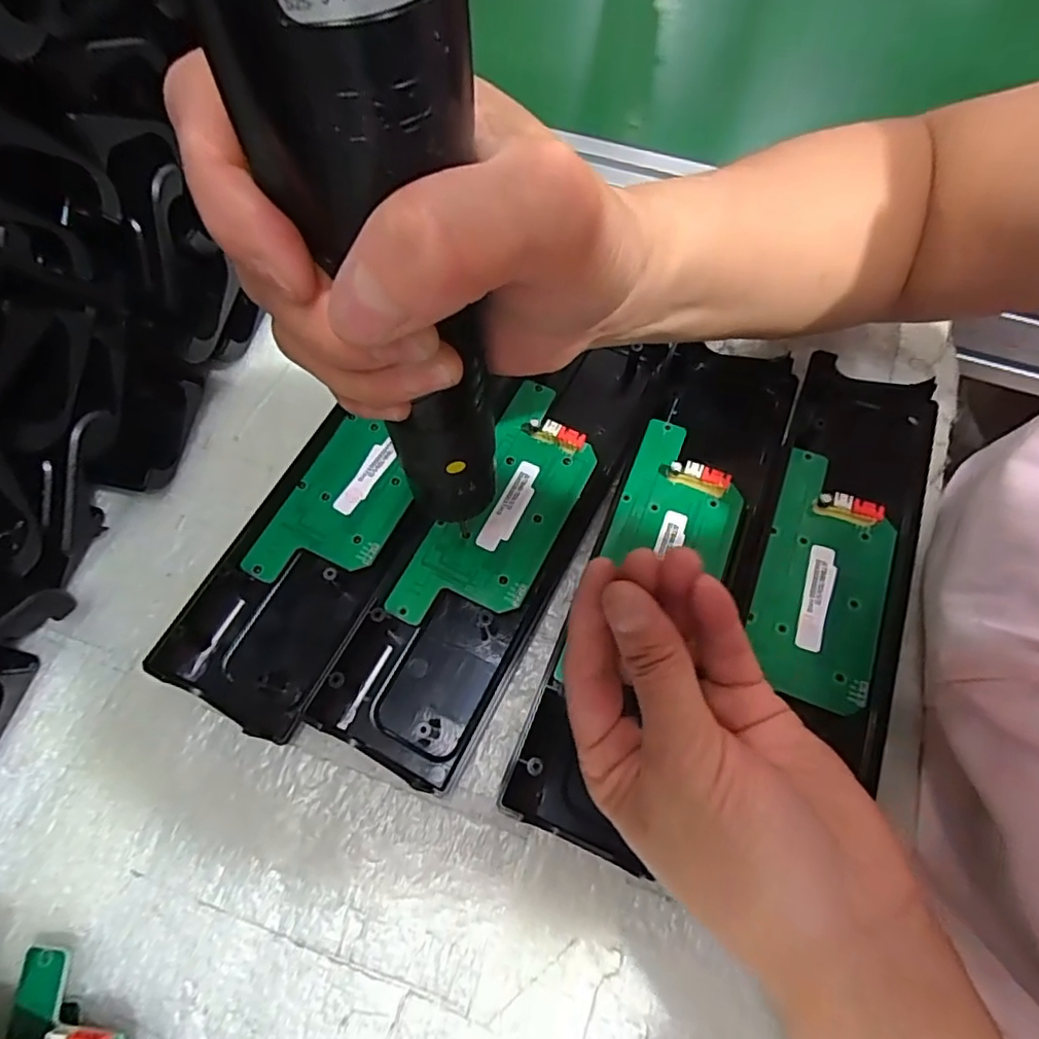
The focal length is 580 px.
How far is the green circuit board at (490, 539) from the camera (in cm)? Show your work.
Endpoints: (552, 389), (405, 623)
Physical span ≈ 13.3 cm
Span in pixels = √((552 − 405)² + (623 − 389)²) = 276 px
Depth = focal length × physical span ÷ span in pixels = 580 × 13.3 ÷ 276 = 27.9 cm
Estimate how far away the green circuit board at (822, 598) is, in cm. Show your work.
Endpoints: (827, 459), (781, 694)
Physical span ≈ 10.8 cm
Span in pixels = √((827 − 781)² + (694 − 459)²) = 239 px
Depth = focal length × physical span ÷ span in pixels = 580 × 10.8 ÷ 239 = 26.2 cm
